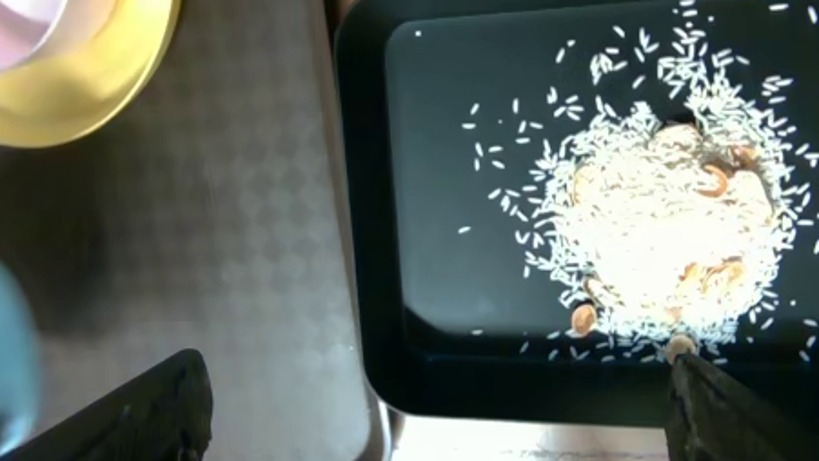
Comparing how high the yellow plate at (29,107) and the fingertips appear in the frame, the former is higher.
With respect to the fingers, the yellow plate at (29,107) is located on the left.
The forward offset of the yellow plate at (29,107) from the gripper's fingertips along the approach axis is 23.0 centimeters.
